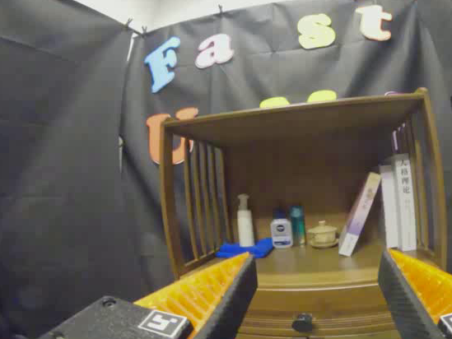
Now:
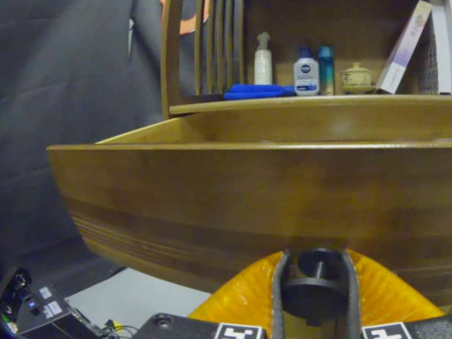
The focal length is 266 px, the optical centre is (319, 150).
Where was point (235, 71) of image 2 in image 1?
[222, 223]
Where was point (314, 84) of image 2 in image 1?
[288, 240]
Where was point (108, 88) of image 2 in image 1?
[106, 204]
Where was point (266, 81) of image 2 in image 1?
[249, 239]
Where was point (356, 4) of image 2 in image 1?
[319, 161]
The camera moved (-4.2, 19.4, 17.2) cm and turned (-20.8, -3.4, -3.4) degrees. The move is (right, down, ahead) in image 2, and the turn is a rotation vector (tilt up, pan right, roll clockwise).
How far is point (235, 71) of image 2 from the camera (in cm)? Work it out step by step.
In image 1: (222, 223)
Lens distortion: too large to triangulate
Depth ≈ 62.3 cm
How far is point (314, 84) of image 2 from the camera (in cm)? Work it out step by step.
In image 1: (288, 240)
Lens distortion: too large to triangulate
Depth ≈ 62.4 cm
